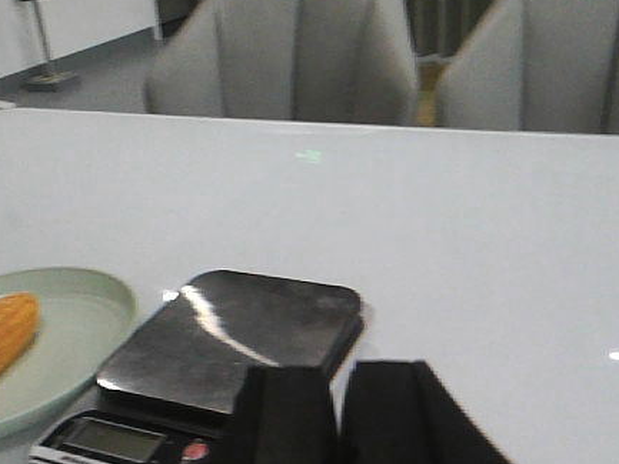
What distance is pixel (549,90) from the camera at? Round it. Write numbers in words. One hundred nine centimetres.
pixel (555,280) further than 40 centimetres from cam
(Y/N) Y.
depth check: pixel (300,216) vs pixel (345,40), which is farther Pixel (345,40).
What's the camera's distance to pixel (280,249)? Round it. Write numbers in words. Sixty-four centimetres.
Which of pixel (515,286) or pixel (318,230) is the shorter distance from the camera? Pixel (515,286).
